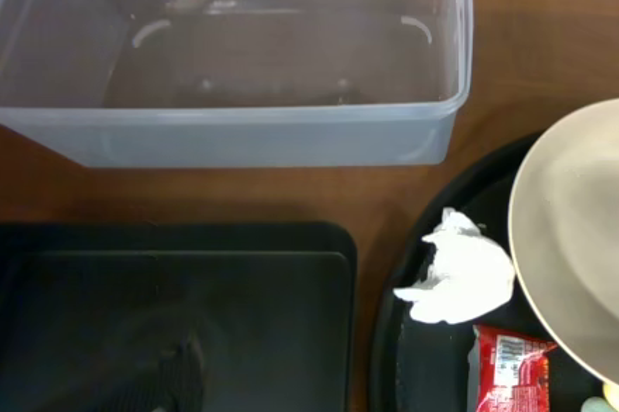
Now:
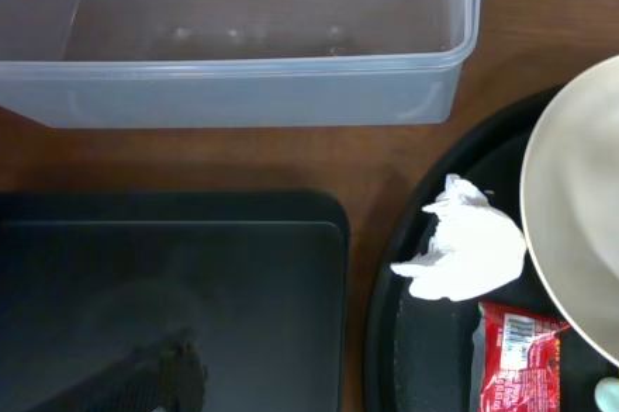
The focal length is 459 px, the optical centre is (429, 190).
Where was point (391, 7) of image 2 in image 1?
[394, 63]
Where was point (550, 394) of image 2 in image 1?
[540, 409]
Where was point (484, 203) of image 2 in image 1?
[477, 233]
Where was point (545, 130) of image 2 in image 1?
[529, 168]
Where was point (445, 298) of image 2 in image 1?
[443, 321]
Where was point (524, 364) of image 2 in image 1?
[515, 381]
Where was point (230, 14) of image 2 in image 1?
[250, 68]
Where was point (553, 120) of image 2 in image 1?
[537, 160]
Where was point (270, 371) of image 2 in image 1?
[281, 390]
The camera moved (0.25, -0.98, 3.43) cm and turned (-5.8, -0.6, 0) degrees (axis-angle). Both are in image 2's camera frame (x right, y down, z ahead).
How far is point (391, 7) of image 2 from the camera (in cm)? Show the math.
In image 1: (394, 63)
Lens distortion: small
Corrected for the turn = (394, 63) rotated by (5.8, 0.6, 0) degrees = (398, 11)
Parallax in x = 398 - 391 = 7 px, too small to triangulate
Estimated depth ≈ 35.7 cm
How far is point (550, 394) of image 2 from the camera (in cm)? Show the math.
In image 1: (540, 409)
Lens distortion: small
Corrected for the turn = (540, 409) rotated by (5.8, 0.6, 0) degrees = (540, 355)
Parallax in y = 355 - 394 = -39 px
Pixels from centre = 355 - 190 = 165 px
Depth = (focal length * move down - pixels from centre * move ahead) / parallax = (459 * (-0.98) - 165 * 3.43) / (-39) = (-449.82 - 565.95) / (-39) = -1015.77 / (-39) = 26.0 cm
